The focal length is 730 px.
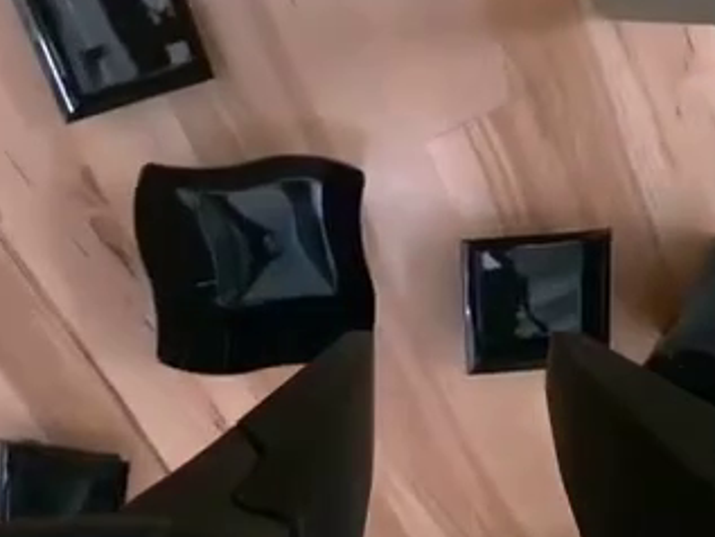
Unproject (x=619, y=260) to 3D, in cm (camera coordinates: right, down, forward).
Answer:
(11.6, -0.4, 32.0)

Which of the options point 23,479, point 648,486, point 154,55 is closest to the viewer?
point 648,486

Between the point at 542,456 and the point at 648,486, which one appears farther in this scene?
the point at 542,456

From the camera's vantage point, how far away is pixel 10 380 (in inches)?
13.65

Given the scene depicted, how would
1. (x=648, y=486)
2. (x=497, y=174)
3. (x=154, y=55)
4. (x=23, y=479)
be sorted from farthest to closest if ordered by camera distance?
1. (x=23, y=479)
2. (x=497, y=174)
3. (x=154, y=55)
4. (x=648, y=486)

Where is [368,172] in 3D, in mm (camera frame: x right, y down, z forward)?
(5, -41, 308)

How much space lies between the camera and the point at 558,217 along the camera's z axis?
314mm

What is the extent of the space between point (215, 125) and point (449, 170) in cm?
9.9

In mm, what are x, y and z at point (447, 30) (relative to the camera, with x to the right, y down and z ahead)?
(36, -95, 286)

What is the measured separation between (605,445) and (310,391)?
0.112 feet

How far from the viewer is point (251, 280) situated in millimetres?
295

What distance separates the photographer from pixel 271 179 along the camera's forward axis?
28.6 cm

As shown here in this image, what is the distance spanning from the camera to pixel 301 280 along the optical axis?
0.970 ft

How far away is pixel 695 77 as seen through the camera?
290mm

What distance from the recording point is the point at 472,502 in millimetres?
369

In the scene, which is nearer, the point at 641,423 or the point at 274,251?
the point at 641,423

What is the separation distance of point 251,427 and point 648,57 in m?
0.27

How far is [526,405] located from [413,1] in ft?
0.63

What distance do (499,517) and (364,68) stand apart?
23.1cm

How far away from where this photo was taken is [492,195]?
1.018 ft

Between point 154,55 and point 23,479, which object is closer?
point 154,55

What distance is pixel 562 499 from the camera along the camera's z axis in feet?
1.21

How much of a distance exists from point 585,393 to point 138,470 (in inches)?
12.49
